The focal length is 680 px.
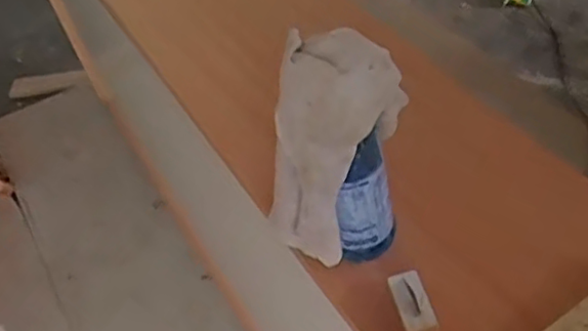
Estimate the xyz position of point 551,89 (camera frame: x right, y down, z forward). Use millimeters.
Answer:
(824, -244, 2096)

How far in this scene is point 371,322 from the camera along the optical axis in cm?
54.7

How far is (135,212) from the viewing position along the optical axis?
2014 mm

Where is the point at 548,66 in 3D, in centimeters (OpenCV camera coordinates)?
(82.0, -32.2, 211.5)

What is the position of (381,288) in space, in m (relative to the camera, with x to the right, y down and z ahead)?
(0.074, 0.104, 0.567)

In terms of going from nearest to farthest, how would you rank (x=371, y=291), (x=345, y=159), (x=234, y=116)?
(x=345, y=159)
(x=371, y=291)
(x=234, y=116)

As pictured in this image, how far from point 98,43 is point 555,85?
1.372 metres

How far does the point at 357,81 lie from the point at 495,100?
171.9cm

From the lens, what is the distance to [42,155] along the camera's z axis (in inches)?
82.84

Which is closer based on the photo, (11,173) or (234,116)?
(234,116)

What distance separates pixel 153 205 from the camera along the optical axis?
200.4 cm

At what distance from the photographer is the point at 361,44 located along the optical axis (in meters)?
0.445

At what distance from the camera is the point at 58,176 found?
2.081m

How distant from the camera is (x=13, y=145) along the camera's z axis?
212.2 cm

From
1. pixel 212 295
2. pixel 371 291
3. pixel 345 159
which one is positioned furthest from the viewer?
pixel 212 295

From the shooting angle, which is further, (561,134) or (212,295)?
(561,134)

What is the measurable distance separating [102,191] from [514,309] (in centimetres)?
168.5

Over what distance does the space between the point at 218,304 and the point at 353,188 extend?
1129 millimetres

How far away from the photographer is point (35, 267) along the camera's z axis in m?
2.009

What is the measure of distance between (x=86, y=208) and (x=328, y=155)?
1698mm

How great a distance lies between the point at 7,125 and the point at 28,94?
0.375 meters

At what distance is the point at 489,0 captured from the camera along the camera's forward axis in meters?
2.297

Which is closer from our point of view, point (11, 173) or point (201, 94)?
point (201, 94)
